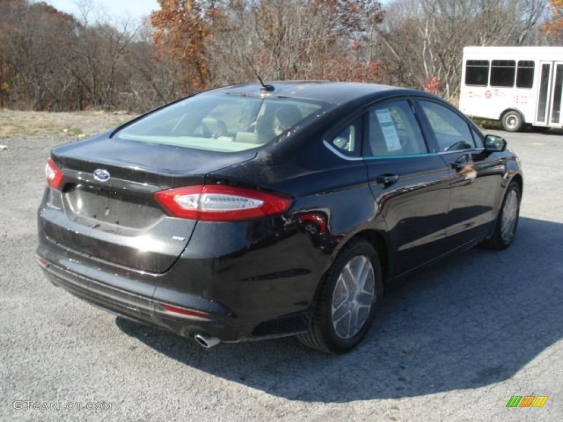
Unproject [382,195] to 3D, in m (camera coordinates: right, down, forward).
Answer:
(0.67, -0.10, 4.04)

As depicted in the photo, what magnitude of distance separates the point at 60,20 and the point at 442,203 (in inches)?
1466

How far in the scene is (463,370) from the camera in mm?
3746

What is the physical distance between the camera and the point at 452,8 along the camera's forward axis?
101ft

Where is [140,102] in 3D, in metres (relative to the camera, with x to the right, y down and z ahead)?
(-6.74, -5.19, 29.31)

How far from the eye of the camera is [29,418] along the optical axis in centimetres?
308

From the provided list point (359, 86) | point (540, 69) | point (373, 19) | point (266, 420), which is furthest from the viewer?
point (373, 19)

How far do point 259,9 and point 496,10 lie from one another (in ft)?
53.8

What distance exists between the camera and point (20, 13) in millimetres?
36094

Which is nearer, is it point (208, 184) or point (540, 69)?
point (208, 184)

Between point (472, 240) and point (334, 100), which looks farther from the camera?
point (472, 240)

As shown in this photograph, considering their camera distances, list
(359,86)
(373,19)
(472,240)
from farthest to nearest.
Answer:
(373,19) → (472,240) → (359,86)

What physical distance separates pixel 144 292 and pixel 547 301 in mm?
3341

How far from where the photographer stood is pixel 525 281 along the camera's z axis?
5453 mm

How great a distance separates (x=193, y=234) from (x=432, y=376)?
66.1 inches

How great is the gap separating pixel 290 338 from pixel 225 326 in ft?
3.38

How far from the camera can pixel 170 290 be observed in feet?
10.5

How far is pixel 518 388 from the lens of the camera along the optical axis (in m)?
3.55

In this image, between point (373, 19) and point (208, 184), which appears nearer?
point (208, 184)

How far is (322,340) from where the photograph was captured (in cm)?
370

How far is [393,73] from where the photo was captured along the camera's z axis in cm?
2781

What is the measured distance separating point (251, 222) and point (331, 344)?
1.07 meters

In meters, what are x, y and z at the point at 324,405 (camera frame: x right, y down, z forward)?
(0.23, 1.05, 3.30)
